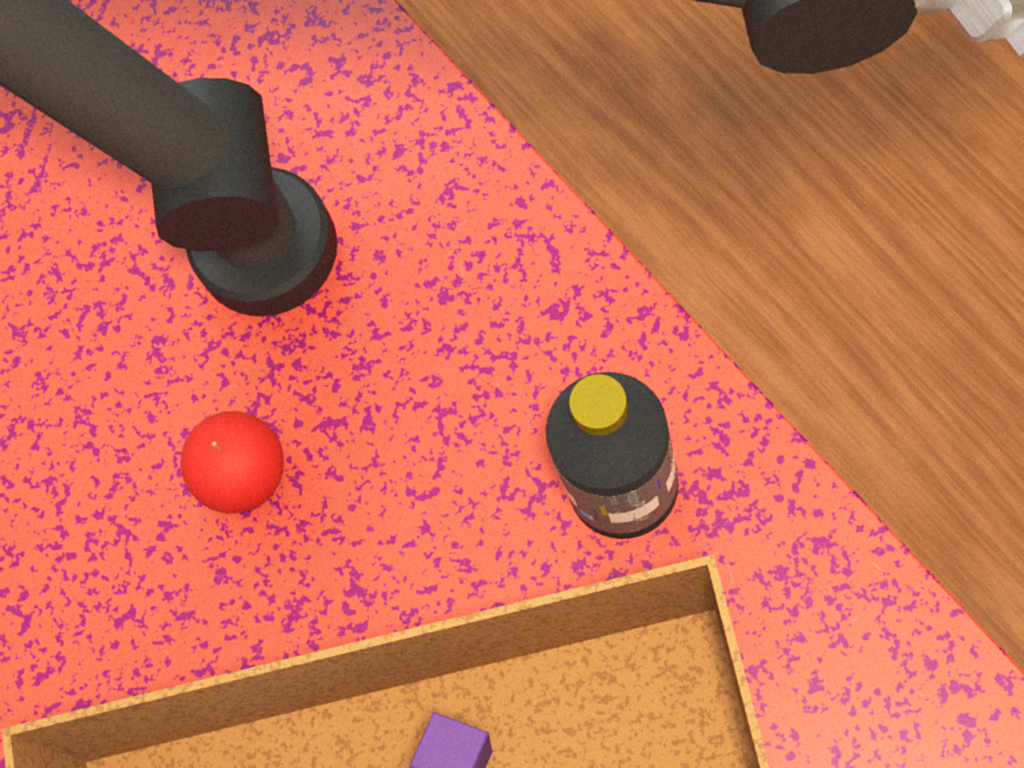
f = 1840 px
Tell me how far into the scene the bottle at <613, 454> sits, measured from the camera. Answer: 99.2 centimetres.
Is the spot at <915, 277> further away from the camera than the spot at <171, 235>? Answer: Yes.
camera to the spot at <475, 629> distance pls Answer: 100.6 centimetres.
More than 300 centimetres between the camera and the spot at <842, 713>? Answer: No.
Need the farther of the spot at <610, 620> and the spot at <417, 79> from the camera. Answer: The spot at <417, 79>.
How far is the spot at <285, 246> from me, looking through this camera? Answer: 116.3 centimetres.
I'd like to know the distance between the spot at <610, 620> and the bottle at <613, 454>. Answer: 11.8 centimetres.
